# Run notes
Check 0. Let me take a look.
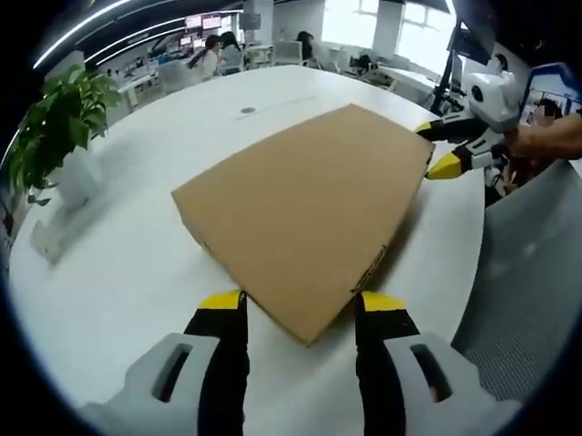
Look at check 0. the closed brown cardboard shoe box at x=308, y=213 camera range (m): 0.132
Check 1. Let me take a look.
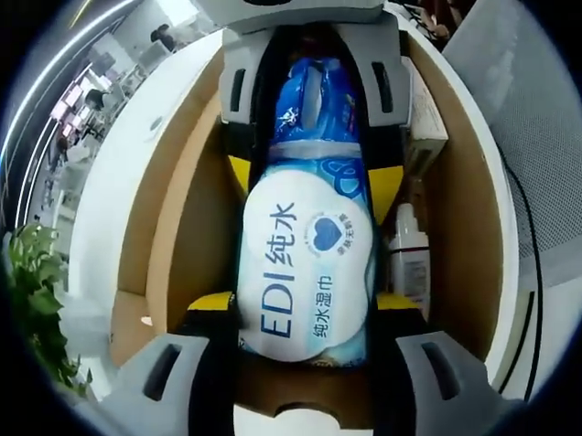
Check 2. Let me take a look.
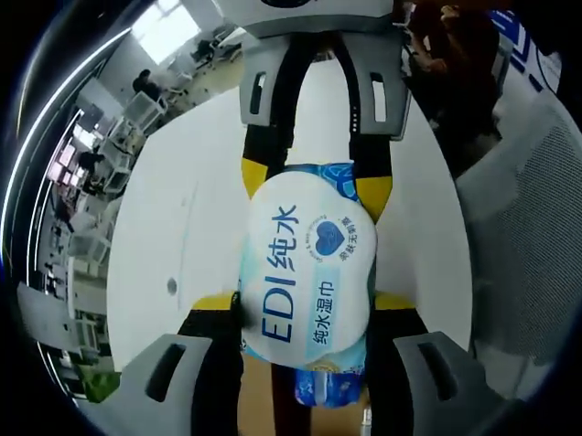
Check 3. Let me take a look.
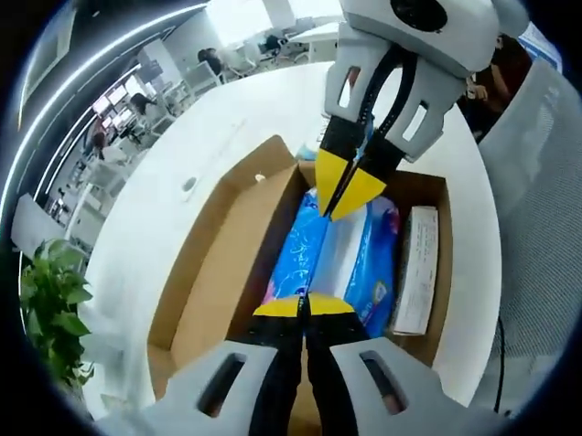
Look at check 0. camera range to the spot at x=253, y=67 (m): 3.163
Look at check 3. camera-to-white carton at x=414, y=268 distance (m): 0.134
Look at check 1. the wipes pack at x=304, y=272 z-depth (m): 0.092
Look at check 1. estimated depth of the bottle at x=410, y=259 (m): 0.108
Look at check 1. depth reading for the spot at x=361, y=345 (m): 0.083
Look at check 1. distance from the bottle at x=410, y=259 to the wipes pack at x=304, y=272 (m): 0.073
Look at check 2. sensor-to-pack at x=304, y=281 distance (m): 0.092
